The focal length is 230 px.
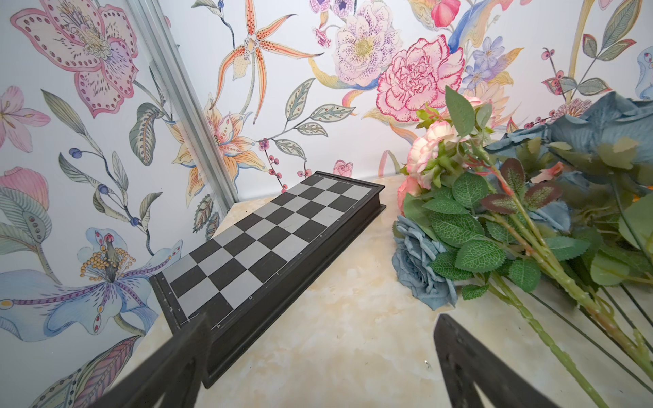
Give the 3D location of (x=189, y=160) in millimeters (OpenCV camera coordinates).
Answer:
(-270, -72, 462)

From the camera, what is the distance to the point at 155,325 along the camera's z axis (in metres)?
0.280

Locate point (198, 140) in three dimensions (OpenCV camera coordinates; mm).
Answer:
(-260, -113, 474)

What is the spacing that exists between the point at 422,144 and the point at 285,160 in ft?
1.037

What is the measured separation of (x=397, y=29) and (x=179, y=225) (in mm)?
500

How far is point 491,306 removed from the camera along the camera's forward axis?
0.714ft

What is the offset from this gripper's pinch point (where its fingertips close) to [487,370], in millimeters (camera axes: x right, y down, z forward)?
(48, -4, -29)

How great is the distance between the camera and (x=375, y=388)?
18.3 cm

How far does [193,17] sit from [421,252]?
0.507m

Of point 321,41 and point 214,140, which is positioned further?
point 214,140

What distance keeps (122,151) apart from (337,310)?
0.374 m

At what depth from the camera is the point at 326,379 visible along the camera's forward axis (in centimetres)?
19.5

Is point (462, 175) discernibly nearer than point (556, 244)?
No

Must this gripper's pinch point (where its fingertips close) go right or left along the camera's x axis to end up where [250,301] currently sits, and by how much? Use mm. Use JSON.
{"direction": "left", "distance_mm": 74}

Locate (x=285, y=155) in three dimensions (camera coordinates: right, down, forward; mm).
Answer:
(-85, -91, 507)

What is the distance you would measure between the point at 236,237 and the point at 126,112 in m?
0.252

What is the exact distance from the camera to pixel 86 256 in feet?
0.925

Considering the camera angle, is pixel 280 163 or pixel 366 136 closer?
pixel 366 136

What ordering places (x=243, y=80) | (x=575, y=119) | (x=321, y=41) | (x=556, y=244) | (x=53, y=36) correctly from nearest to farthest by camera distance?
(x=556, y=244) → (x=575, y=119) → (x=53, y=36) → (x=321, y=41) → (x=243, y=80)

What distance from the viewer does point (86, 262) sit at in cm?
28.1

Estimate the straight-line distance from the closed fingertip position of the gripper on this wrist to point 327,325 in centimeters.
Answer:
15.7

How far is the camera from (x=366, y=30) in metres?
0.391

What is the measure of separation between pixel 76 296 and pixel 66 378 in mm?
80

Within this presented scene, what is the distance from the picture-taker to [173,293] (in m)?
0.264

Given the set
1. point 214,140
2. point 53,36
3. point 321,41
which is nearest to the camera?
point 53,36

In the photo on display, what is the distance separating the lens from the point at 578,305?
0.202 metres

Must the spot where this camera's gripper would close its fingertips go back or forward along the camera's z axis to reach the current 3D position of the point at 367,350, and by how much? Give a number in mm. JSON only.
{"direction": "forward", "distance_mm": 112}
